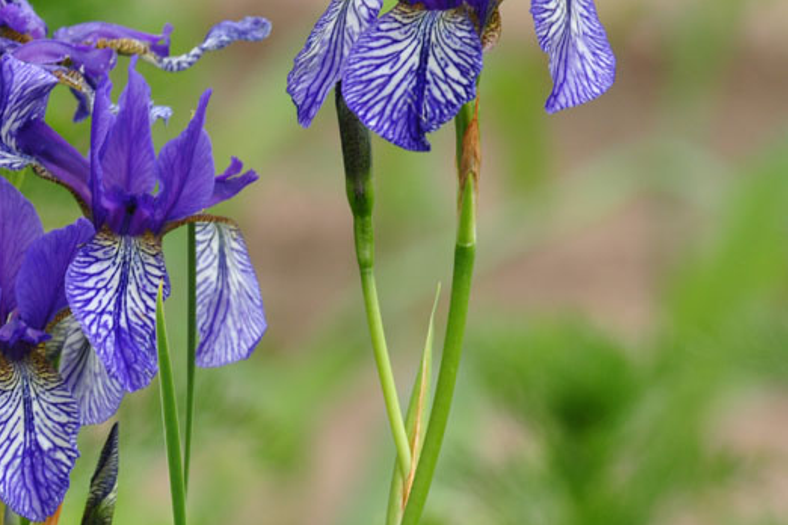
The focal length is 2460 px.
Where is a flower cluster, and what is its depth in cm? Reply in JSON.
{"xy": [11, 270], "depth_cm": 51.0}
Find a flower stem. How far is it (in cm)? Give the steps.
Pixel: (190, 347)
Edges: (187, 486), (193, 224)
Size in the image = √((193 − 187)² + (486 − 224)²) = 262 px
Actual size ≈ 5.4 cm
Distance from the camera = focal length × actual size ÷ size in the image = 2460 × 5.4 ÷ 262 = 50.7 cm
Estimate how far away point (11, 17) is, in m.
0.528
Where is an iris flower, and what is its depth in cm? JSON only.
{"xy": [0, 344], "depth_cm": 50.5}
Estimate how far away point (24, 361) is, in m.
0.503
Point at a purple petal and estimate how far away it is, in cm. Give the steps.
Pixel: (24, 436)
Edges: (20, 361), (32, 519)
Size in the image = √((32 − 20)² + (519 − 361)²) = 158 px
Actual size ≈ 3.1 cm
Distance from the camera = focal length × actual size ÷ size in the image = 2460 × 3.1 ÷ 158 = 48.3 cm
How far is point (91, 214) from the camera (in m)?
0.512
